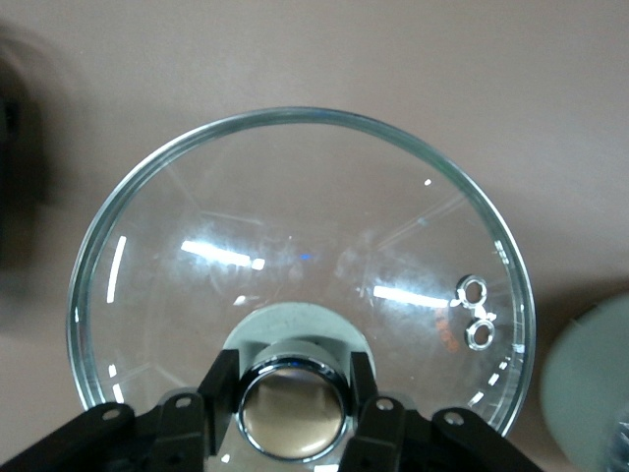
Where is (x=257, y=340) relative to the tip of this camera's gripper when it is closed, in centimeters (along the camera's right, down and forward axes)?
(-1.6, -1.8, 0.5)

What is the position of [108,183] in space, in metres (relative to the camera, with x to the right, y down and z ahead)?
(-0.262, -0.071, 0.474)

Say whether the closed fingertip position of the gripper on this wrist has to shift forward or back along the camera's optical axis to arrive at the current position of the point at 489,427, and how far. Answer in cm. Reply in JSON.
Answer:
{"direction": "back", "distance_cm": 5.9}

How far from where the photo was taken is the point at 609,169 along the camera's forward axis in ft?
1.327

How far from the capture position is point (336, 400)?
5.81 inches

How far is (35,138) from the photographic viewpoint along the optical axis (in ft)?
1.541

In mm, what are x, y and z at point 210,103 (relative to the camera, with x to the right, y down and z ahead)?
(-123, -157, 437)

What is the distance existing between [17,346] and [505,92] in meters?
0.721

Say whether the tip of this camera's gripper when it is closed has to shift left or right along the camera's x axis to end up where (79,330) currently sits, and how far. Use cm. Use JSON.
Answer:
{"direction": "left", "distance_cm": 11.5}

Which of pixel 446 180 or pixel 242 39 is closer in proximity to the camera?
pixel 446 180

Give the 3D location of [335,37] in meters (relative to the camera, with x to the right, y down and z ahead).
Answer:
(0.019, -0.217, 0.406)

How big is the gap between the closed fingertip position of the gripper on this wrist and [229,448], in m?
0.097

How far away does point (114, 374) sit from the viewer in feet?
0.721

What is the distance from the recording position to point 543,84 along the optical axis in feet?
1.289

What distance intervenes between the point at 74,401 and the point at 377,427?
62.3 cm

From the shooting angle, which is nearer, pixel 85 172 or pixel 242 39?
pixel 242 39

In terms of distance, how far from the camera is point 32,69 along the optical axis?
0.450 metres

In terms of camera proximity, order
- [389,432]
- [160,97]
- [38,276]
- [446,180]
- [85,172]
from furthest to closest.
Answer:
[38,276]
[85,172]
[160,97]
[446,180]
[389,432]

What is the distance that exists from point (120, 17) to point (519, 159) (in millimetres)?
472

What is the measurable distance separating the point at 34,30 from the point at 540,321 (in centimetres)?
68.2

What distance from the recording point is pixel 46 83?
17.80 inches

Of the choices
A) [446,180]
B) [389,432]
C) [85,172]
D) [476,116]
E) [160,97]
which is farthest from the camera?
[85,172]

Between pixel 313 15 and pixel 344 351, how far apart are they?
1.217 ft

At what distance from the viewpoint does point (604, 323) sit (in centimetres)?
39.0

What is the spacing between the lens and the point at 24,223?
500 mm

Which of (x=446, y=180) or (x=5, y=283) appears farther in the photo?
(x=5, y=283)

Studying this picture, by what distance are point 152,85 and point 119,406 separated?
0.424 metres
